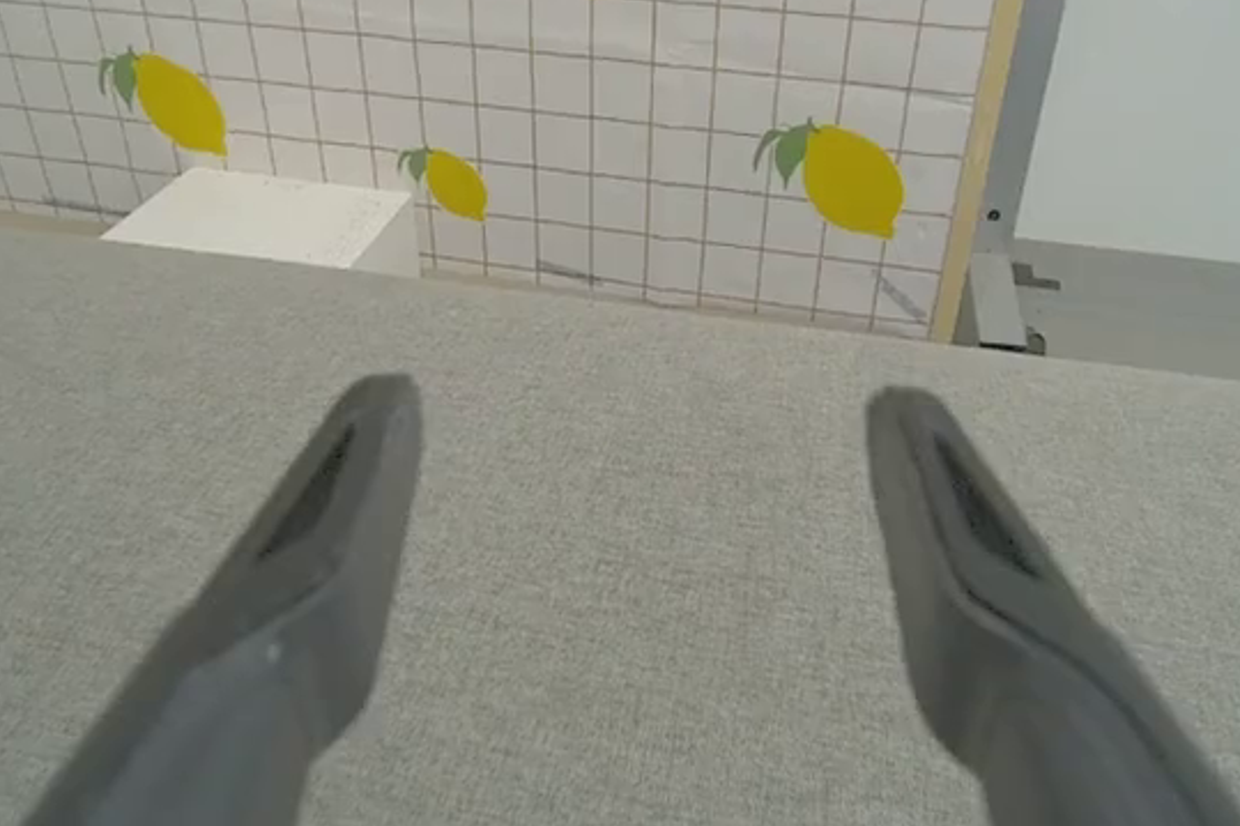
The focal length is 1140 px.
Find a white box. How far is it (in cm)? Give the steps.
Position in the image: (270, 217)
Endpoints: (143, 202), (414, 236)
Size in pixels = √((414 − 143)² + (236 − 202)²) = 273 px
Actual size ≈ 24.1 cm
Depth = focal length × actual size / size in pixels = 1140 × 24.1 / 273 = 100.6 cm
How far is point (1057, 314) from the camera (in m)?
1.082
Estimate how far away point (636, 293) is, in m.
0.981
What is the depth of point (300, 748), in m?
0.080
